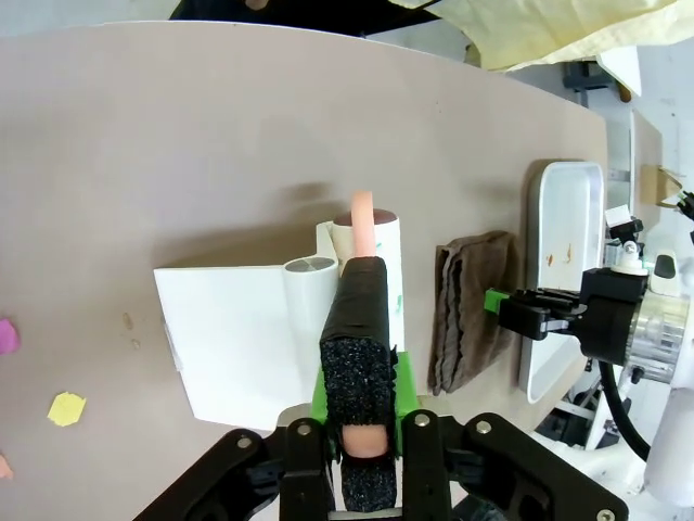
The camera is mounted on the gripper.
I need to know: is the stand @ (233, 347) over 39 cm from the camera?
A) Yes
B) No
B
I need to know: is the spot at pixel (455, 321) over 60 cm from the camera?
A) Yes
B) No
B
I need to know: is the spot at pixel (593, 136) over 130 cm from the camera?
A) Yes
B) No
B
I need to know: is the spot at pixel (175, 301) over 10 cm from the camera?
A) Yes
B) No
A
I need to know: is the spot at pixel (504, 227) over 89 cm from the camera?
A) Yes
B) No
B
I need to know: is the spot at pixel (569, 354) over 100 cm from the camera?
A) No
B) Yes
A
